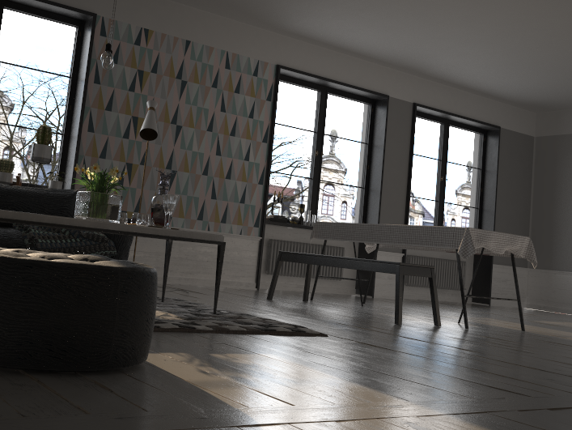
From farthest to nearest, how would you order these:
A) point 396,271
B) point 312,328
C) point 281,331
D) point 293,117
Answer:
point 293,117 > point 396,271 > point 312,328 > point 281,331

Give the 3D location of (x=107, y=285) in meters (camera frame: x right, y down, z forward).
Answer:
(-0.55, 0.22, 2.21)

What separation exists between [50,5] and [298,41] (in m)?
3.05

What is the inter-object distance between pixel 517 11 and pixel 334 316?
3639 mm

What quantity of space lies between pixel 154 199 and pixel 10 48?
3526cm

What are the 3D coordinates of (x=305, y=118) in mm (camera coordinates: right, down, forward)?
(1301, -6492, 48077)

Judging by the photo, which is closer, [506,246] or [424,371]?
[424,371]

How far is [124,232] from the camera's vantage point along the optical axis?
13.3 ft

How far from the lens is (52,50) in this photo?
37504 millimetres

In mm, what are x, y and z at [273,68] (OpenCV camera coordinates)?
(-141, -1719, 8315)

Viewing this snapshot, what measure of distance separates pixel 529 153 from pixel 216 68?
18.7 ft

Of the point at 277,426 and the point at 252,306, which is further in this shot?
the point at 252,306

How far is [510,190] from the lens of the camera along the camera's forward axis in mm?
10973

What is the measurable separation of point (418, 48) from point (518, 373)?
5.80 meters

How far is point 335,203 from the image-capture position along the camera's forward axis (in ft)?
163

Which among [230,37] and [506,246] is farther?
[230,37]

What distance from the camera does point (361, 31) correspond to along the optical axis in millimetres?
8039

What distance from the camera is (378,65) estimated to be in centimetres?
932

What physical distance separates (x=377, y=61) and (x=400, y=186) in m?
1.68

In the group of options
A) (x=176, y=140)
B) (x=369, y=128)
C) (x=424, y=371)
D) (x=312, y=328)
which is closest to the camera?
(x=424, y=371)

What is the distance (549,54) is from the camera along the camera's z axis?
27.3 ft

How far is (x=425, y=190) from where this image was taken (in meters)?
55.1

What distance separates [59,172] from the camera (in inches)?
268
